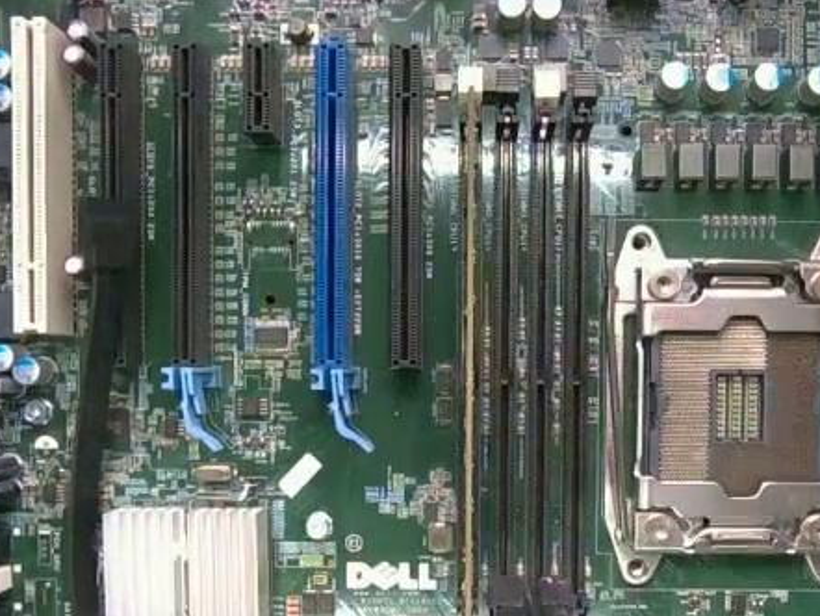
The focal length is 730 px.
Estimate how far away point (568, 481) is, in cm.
21.2
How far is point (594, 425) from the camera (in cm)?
21.3
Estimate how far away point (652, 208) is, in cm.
21.2
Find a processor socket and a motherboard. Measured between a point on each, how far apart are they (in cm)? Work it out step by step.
Processor socket: pixel (737, 373), depth ≈ 21.1 cm
Motherboard: pixel (499, 229), depth ≈ 21.1 cm
Difference in the image plane ≈ 8.0 cm
Depth difference = 21.1 - 21.1 = 0.0 cm
Straight-line distance = √(difference in the image plane² + depth difference²) = √(8.0² + 0.0²) = 8.0 cm
